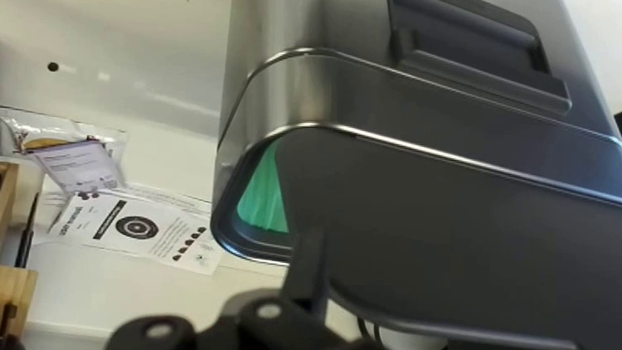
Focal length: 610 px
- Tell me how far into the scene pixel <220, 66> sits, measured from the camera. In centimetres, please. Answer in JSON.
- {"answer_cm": 51.5}
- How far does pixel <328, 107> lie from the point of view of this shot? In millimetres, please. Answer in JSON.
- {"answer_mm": 264}
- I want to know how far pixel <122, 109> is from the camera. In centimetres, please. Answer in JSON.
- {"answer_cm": 55.2}
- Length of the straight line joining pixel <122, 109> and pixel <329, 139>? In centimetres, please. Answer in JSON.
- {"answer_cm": 34.3}
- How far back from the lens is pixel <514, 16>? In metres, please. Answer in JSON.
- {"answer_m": 0.374}
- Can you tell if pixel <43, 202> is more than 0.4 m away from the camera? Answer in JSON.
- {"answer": true}
